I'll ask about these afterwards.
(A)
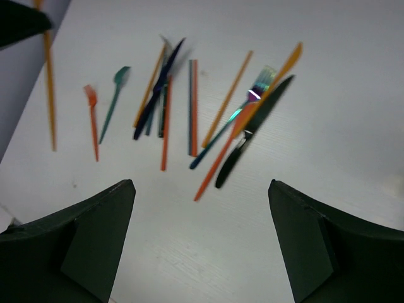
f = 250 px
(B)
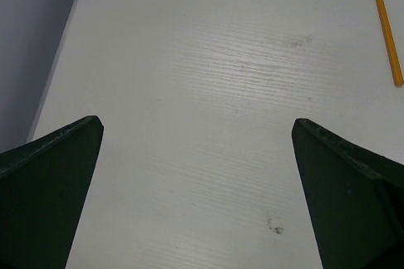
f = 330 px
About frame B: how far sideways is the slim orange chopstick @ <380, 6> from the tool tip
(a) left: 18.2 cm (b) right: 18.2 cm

b

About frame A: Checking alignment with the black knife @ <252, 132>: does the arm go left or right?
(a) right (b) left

a

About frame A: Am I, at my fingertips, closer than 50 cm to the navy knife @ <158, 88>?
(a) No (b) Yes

b

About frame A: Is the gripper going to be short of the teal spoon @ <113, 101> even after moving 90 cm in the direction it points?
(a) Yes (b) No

b

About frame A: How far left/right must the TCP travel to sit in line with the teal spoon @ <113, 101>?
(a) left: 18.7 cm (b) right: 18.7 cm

a

